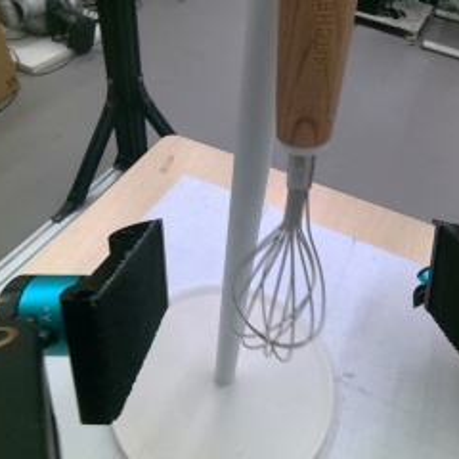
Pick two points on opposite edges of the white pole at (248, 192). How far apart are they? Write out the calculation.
Real span ≈ 1.7 cm
Edges: (233, 191), (265, 194)
Span in pixels = √((265 - 233)² + (194 - 191)²) = 32 px
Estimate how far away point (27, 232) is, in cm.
125.4
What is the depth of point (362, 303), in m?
0.48
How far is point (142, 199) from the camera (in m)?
0.57
